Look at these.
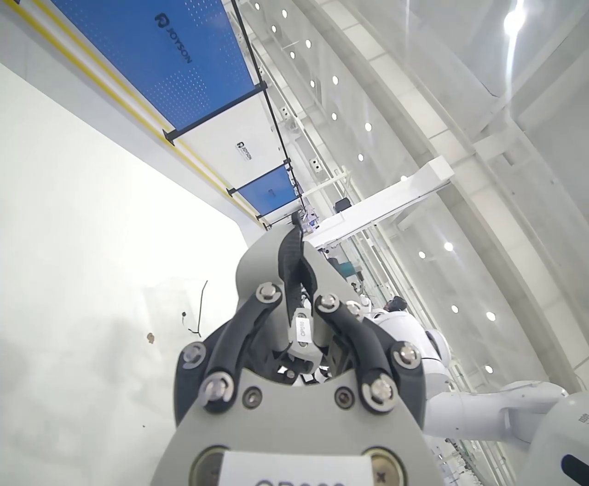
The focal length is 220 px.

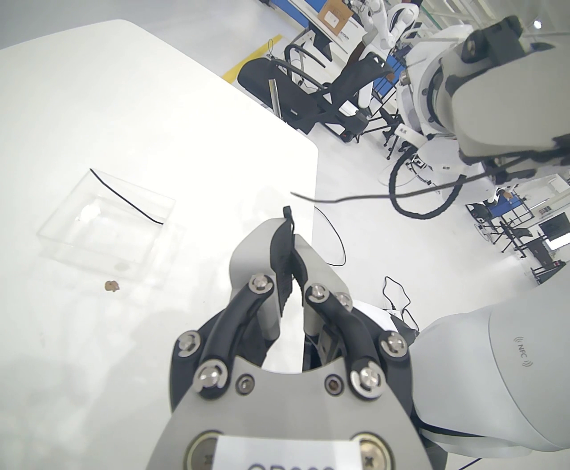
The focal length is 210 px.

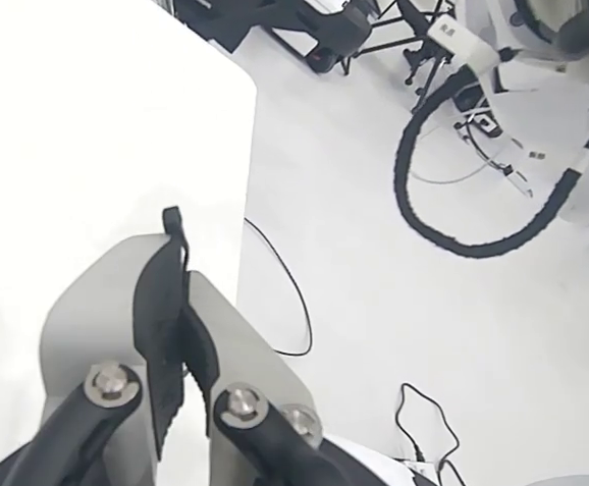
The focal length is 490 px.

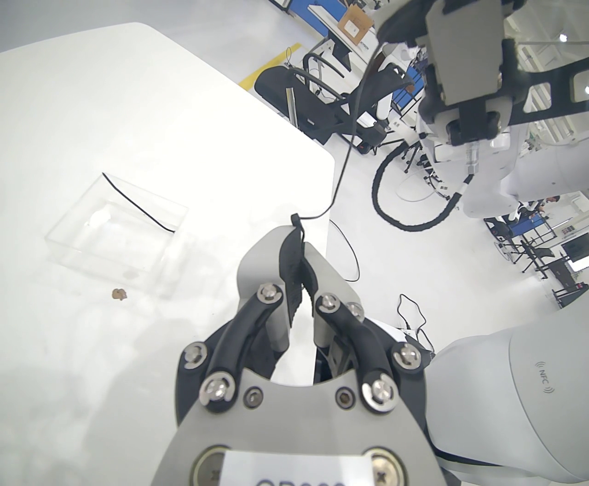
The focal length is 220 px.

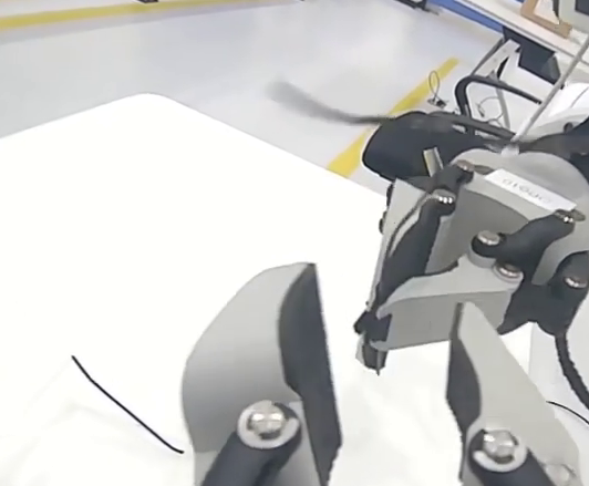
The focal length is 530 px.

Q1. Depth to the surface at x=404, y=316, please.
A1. about 0.15m

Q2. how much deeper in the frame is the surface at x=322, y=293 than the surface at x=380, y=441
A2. about 0.14m

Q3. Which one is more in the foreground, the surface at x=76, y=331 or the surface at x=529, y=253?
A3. the surface at x=529, y=253

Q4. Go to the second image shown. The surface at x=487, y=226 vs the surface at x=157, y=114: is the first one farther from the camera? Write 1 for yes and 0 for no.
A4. 1

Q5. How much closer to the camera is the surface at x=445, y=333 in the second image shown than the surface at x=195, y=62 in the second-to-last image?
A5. 0.14m

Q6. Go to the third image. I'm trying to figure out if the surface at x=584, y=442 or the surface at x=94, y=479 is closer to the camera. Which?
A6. the surface at x=94, y=479

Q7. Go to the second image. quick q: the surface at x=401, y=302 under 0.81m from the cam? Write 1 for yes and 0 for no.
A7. 0

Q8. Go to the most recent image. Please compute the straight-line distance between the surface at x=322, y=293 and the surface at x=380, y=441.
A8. about 0.18m

